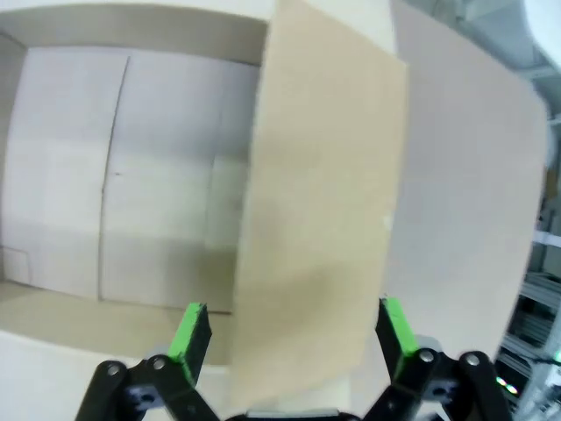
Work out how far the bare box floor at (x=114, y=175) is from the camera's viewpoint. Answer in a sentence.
In camera coordinates, the bare box floor at (x=114, y=175) has a depth of 26.2 centimeters.

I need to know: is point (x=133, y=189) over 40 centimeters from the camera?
nope

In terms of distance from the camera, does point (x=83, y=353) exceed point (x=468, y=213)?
nope

